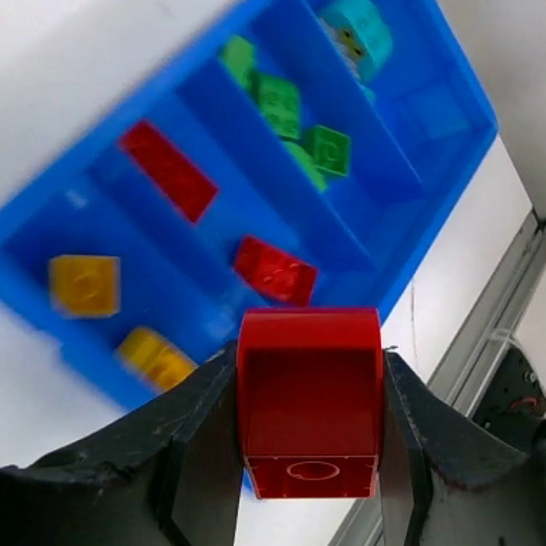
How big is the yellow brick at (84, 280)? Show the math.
Physical span ≈ 3.2 cm
Endpoints: (84, 255), (84, 315)
Span in pixels = 315 - 255 = 60 px
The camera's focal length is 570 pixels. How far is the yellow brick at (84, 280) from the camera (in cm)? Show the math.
Distance from the camera = focal length · physical span / span in pixels = 570 · 3.2 / 60 = 30.4 cm
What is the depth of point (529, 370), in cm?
62.9
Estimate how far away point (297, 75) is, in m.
0.404
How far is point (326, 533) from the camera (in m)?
0.445
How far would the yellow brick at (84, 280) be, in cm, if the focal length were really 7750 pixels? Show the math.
Distance from the camera = focal length · physical span / span in pixels = 7750 · 3.2 / 60 = 413.3 cm
